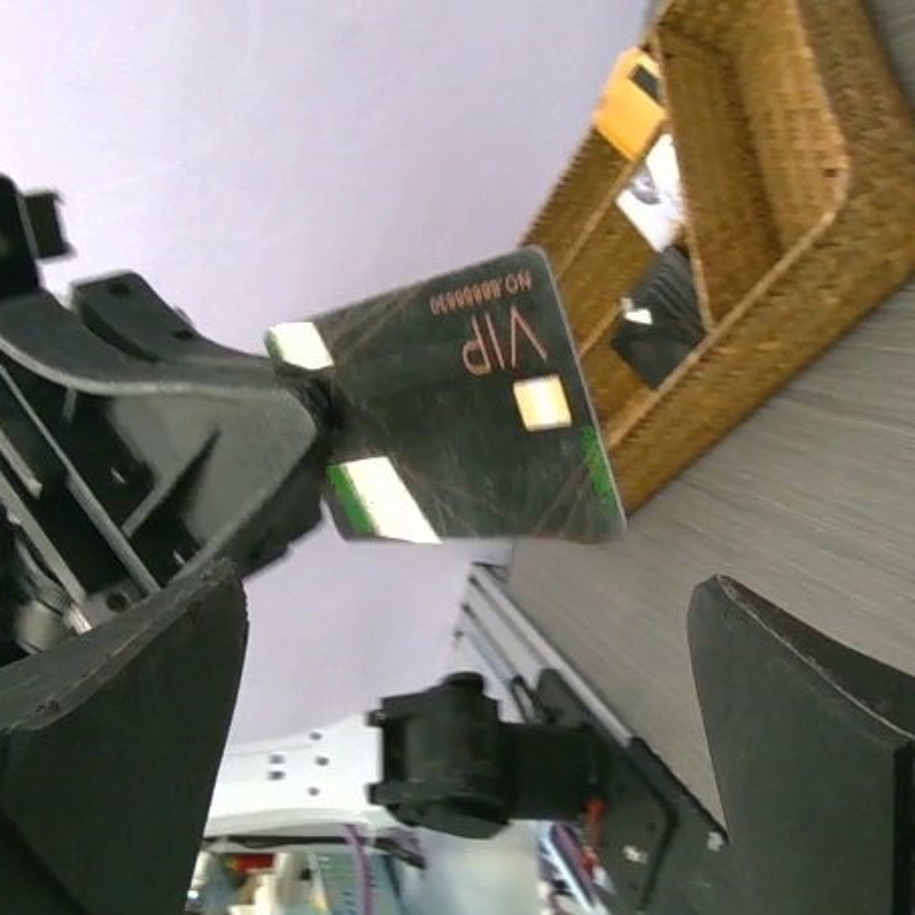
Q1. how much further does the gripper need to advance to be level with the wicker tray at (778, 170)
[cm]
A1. ~37.8cm

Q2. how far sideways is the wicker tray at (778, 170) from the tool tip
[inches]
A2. 6.8in to the right

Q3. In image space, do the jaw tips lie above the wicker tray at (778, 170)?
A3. no

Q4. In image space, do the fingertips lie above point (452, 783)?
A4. yes

